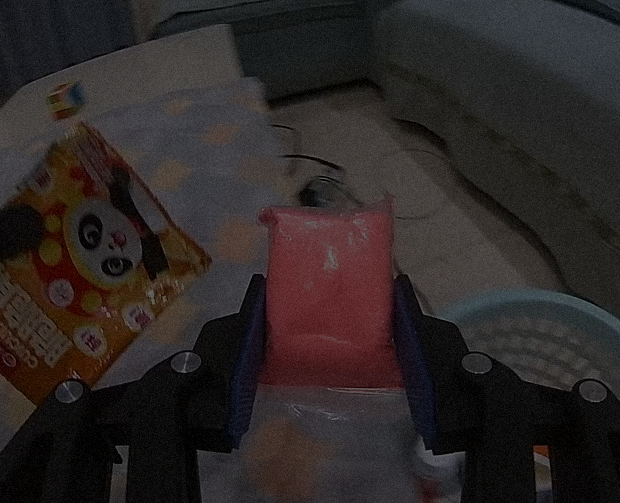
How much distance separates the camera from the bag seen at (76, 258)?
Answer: 140 millimeters.
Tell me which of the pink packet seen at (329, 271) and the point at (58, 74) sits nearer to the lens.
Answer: The pink packet seen at (329, 271).
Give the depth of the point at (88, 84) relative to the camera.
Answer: 762 millimeters.
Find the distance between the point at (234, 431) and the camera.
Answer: 72 millimeters.
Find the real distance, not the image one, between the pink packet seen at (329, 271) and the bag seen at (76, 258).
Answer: 102 millimeters.
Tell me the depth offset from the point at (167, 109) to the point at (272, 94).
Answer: 777 millimeters.
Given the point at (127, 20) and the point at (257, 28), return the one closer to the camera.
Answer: The point at (257, 28).
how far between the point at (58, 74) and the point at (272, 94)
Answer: 745 millimeters.
